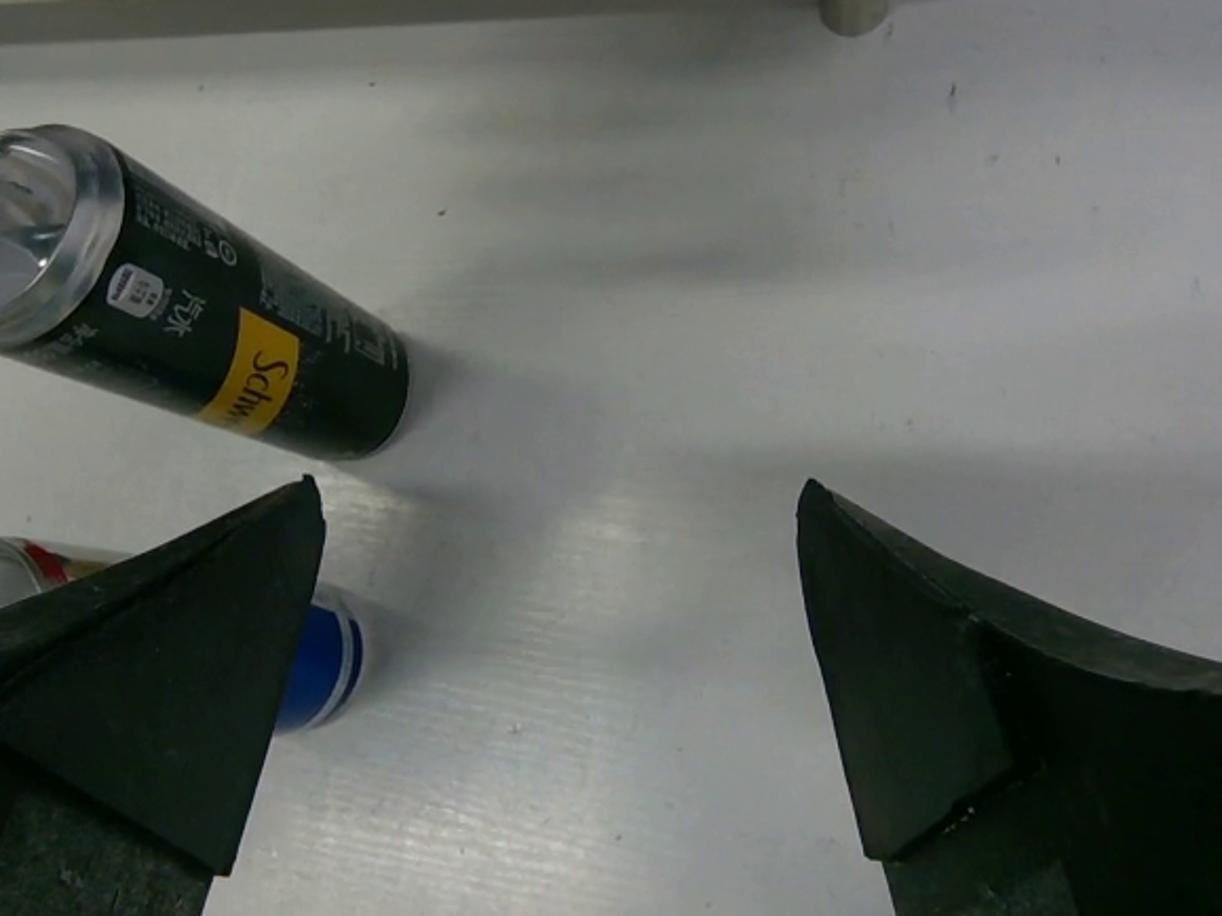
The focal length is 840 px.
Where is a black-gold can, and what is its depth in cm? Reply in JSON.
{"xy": [68, 260], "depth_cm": 17.7}
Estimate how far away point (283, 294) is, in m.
0.234
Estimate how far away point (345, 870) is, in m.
0.269
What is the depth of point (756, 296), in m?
0.289
